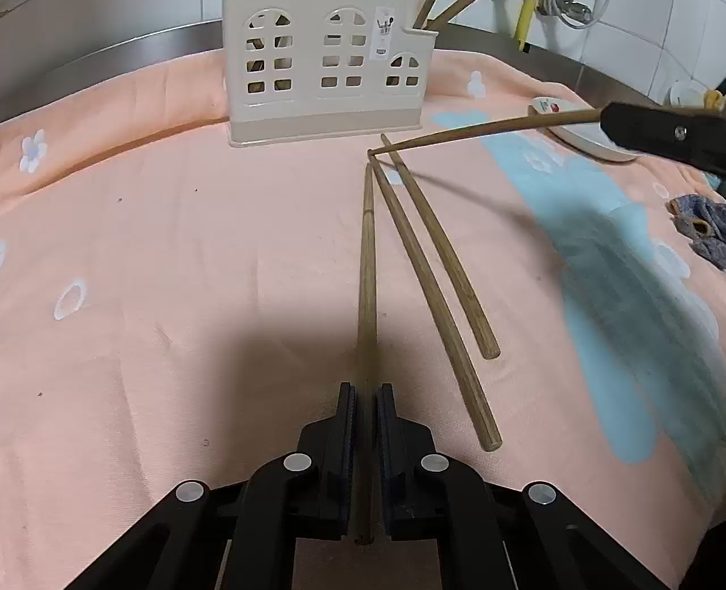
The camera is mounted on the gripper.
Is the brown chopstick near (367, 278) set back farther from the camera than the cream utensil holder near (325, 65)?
nope
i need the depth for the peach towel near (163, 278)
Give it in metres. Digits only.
0.162
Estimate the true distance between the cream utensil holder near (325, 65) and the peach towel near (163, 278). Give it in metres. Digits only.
0.212
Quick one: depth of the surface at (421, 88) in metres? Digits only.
0.296
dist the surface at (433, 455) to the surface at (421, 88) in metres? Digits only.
0.329
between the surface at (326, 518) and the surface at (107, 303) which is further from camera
surface at (107, 303)
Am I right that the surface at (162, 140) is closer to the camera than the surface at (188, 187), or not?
nope
